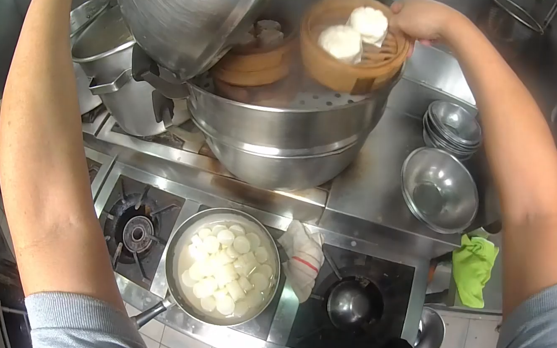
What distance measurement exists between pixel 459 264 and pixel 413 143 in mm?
368

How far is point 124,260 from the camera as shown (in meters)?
0.69

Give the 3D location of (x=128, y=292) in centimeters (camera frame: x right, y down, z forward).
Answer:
(-46.9, 34.5, 62.8)

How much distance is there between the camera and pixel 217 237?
651 millimetres

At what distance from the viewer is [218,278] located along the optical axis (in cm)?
60.3

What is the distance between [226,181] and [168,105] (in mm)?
370

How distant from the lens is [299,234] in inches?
26.64

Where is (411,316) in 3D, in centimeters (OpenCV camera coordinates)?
(36.1, 39.3, 56.6)

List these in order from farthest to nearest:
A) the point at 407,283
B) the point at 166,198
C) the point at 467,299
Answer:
the point at 166,198
the point at 407,283
the point at 467,299

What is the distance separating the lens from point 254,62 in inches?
14.50

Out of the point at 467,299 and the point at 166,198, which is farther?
the point at 166,198

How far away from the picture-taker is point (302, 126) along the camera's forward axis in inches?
18.02

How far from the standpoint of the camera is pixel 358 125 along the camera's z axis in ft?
1.49

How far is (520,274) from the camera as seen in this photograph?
0.13 metres

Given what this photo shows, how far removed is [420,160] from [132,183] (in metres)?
0.87

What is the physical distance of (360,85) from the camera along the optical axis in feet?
1.10

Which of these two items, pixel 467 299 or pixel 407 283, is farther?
pixel 407 283

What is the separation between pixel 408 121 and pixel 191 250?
72.3 centimetres

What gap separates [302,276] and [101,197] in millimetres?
748

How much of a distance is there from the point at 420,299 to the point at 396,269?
0.12m

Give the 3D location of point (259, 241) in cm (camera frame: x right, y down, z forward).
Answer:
(-5.1, 17.2, 64.5)

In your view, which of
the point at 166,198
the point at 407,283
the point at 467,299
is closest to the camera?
the point at 467,299
